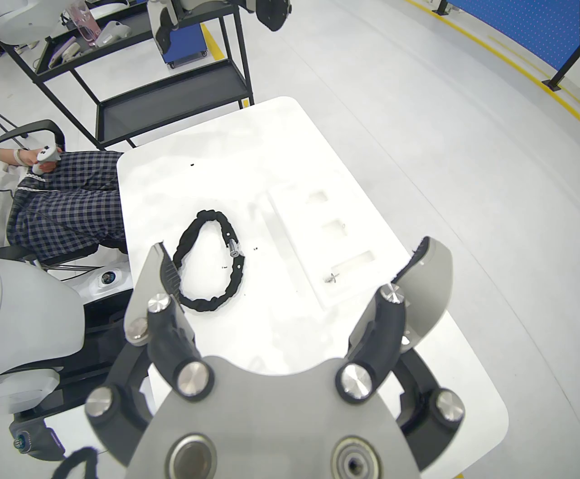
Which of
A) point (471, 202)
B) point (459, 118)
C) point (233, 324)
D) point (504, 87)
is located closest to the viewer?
point (233, 324)

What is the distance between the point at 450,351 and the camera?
0.403 metres

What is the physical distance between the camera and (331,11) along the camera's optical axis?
2259mm

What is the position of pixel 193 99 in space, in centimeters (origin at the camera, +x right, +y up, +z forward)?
(-43.8, 64.6, 103.0)

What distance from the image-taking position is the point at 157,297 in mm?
87

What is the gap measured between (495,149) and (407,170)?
0.703 meters

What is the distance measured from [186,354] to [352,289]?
400 mm

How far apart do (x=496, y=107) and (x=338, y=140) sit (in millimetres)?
1366

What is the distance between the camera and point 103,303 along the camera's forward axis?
0.739 meters

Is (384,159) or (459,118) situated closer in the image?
(384,159)

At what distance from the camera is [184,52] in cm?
160.3

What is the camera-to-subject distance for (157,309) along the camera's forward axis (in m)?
0.081

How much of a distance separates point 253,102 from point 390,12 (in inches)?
101.87

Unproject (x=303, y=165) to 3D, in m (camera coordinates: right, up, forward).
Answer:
(0.055, 0.181, 0.590)

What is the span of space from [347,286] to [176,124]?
63.48 inches

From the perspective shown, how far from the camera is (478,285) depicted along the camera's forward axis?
1020 millimetres

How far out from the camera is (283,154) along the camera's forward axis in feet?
2.005

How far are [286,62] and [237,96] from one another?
1246mm

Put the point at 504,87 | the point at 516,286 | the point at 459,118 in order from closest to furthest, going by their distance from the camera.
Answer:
1. the point at 516,286
2. the point at 459,118
3. the point at 504,87

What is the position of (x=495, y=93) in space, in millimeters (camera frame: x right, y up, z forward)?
(1776, 1161, 1614)

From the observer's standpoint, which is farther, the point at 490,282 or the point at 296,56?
the point at 296,56

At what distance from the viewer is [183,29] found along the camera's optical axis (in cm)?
147.9

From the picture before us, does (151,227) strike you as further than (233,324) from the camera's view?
Yes
